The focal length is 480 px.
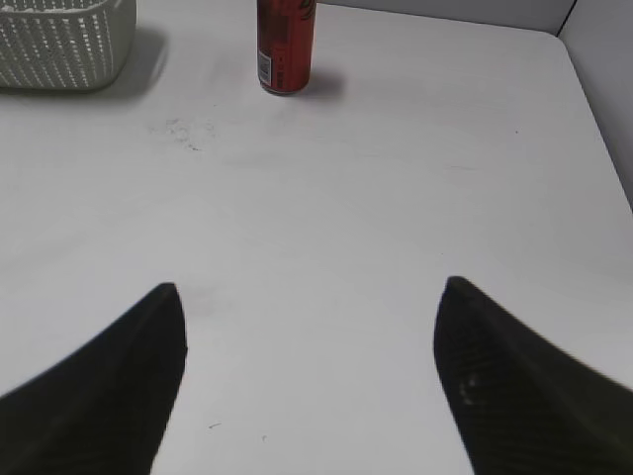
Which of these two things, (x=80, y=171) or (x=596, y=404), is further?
(x=80, y=171)

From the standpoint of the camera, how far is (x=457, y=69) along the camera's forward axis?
0.540m

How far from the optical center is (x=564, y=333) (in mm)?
341

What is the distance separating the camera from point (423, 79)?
1.717ft

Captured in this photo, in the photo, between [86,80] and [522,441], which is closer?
[522,441]

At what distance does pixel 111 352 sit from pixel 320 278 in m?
0.273

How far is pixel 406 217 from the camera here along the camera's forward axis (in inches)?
15.70

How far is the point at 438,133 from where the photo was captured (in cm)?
46.9

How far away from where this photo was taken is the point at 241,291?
344 mm

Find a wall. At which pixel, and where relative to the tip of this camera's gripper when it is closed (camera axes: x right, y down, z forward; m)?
(604,60), offset (0.301, -0.192, 0.391)

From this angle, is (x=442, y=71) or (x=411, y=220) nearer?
(x=411, y=220)

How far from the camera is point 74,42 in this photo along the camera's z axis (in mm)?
416

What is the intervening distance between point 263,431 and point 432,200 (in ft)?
0.751

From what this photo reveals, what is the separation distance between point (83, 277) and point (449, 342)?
301mm

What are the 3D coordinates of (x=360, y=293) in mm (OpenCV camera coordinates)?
(30, 53, 349)

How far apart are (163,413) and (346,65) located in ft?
1.570

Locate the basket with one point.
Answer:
(62, 41)

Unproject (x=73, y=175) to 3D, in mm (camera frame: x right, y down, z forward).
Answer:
(-201, -36, 402)

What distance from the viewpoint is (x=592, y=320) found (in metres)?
0.349
